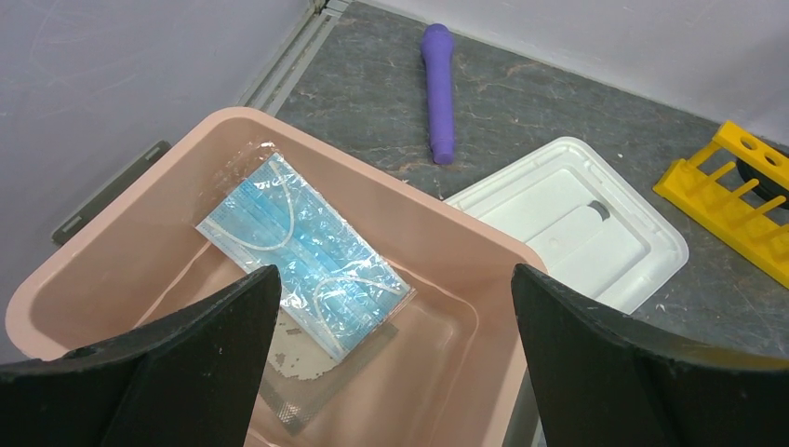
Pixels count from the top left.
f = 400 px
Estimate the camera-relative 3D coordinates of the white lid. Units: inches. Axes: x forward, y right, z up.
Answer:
20.1, 7.9, 1.3
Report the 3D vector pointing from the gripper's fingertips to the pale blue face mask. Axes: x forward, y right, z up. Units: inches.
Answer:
7.7, -4.2, 0.7
